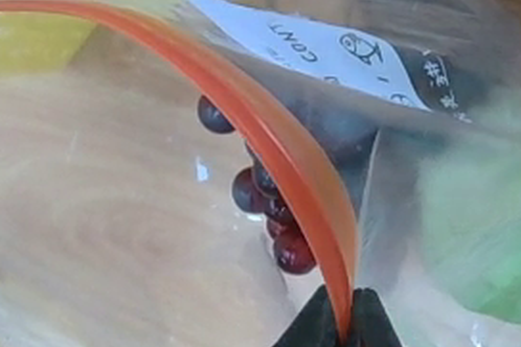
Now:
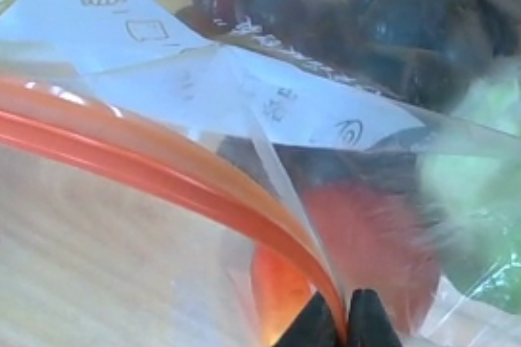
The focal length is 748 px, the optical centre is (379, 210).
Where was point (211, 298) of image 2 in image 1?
[216, 329]
